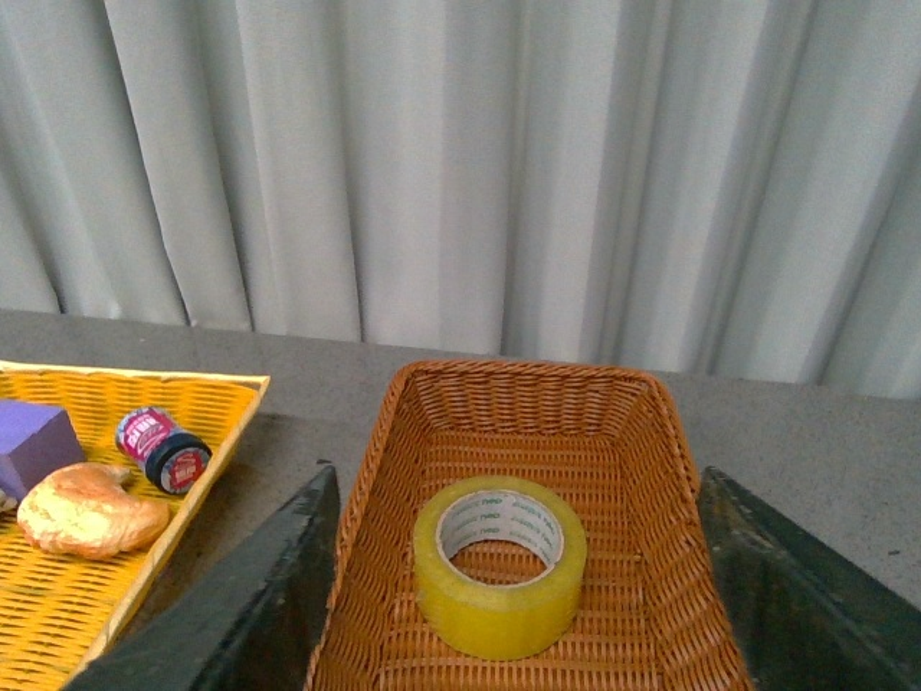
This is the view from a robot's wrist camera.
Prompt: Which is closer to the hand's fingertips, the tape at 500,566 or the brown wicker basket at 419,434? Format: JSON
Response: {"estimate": "tape"}

